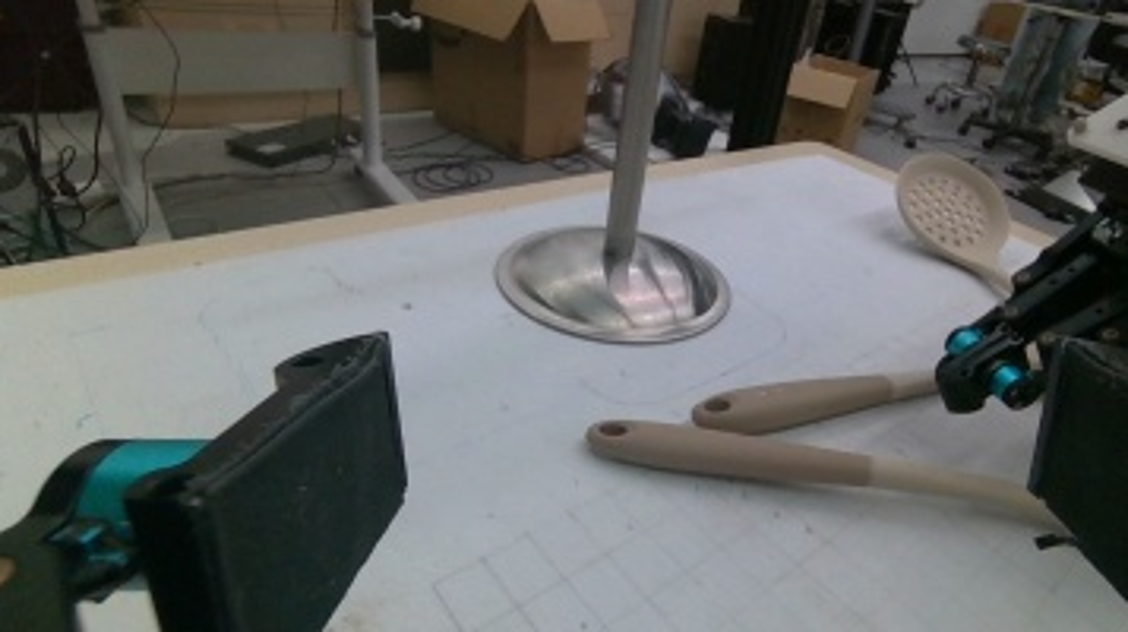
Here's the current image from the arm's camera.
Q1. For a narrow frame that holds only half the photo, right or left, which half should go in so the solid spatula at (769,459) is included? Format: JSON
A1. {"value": "right"}

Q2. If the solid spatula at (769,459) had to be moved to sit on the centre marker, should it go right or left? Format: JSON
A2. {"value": "left"}

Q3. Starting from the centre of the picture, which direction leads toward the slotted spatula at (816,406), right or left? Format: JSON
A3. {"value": "right"}

